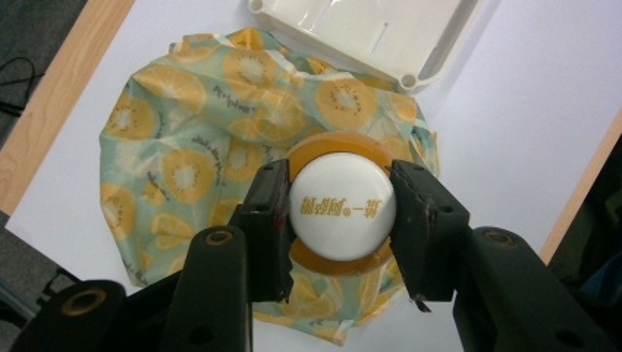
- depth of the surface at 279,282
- 0.079 m
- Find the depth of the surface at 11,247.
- 1.108 m
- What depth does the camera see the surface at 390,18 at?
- 0.327 m
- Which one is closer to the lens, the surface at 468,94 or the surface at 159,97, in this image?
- the surface at 159,97
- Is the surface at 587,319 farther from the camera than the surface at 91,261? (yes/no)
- no
